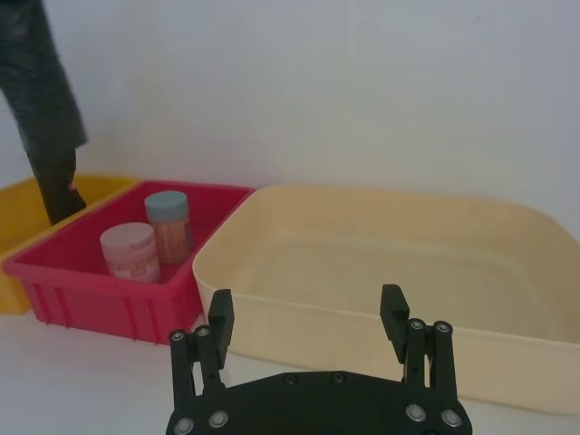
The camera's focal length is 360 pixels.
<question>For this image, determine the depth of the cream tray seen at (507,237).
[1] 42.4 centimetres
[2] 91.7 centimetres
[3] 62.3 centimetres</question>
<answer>[1]</answer>
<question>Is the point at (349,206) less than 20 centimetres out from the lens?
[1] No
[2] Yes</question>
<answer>[1]</answer>
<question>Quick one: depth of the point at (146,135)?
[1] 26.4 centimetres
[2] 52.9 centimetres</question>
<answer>[2]</answer>
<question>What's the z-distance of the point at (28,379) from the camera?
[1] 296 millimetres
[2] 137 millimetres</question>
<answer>[1]</answer>
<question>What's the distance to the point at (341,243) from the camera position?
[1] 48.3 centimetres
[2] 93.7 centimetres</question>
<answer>[1]</answer>
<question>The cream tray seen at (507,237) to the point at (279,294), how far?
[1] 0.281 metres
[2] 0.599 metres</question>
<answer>[1]</answer>
